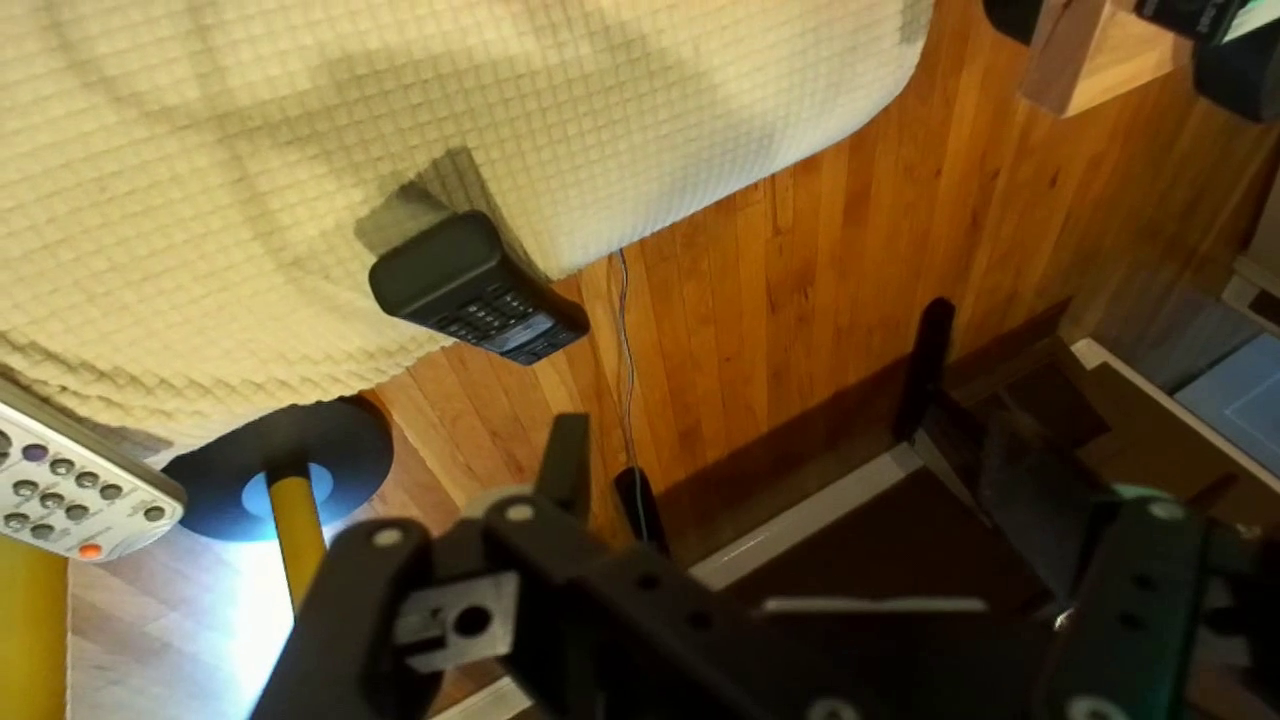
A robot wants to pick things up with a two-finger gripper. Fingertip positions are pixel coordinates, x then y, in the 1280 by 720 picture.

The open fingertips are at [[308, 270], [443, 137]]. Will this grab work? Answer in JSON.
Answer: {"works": false, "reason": "misses"}

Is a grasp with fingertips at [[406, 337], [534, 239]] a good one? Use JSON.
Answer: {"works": true}

